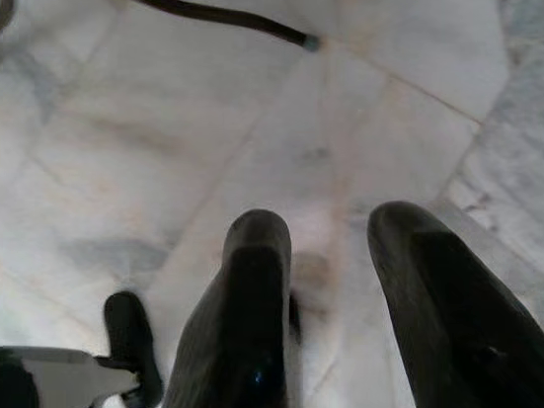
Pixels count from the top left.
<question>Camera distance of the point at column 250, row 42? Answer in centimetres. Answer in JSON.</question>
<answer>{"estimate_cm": 68.2}</answer>
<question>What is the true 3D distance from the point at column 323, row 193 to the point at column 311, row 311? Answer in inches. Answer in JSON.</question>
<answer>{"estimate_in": 7.5}</answer>
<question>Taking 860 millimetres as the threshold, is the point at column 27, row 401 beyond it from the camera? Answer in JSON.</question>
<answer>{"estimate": false}</answer>
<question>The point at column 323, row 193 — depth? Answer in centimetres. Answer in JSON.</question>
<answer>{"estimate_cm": 64.7}</answer>
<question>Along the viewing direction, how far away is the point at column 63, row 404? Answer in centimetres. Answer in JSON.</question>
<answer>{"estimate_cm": 39.7}</answer>
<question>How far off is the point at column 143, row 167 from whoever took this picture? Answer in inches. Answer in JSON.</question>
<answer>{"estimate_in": 26.9}</answer>
